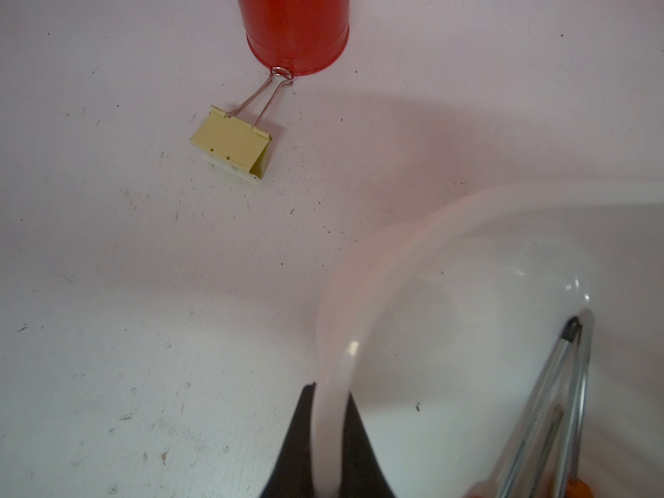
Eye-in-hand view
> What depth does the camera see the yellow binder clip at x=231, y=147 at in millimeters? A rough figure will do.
The yellow binder clip at x=231, y=147 sits about 196 mm away.
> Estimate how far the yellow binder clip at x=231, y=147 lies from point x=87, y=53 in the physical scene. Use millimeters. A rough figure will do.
Looks like 181 mm.
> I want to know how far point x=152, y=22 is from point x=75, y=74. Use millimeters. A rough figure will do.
Around 80 mm.
